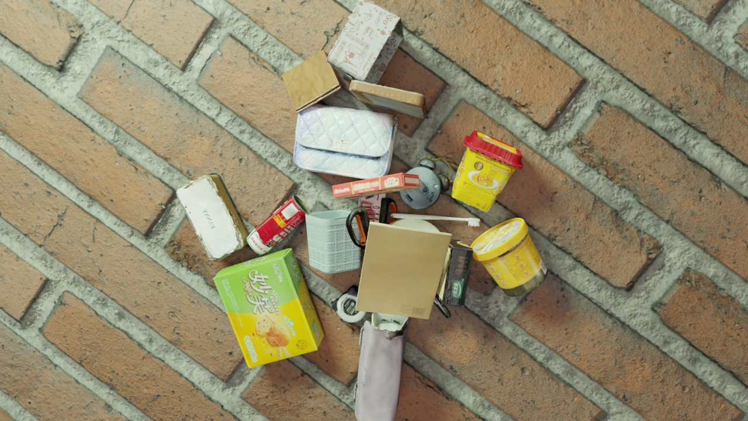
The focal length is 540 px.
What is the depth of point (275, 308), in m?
1.060
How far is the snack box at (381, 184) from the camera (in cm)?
101.8
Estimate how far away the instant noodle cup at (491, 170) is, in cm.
102.3
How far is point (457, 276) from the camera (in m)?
1.006
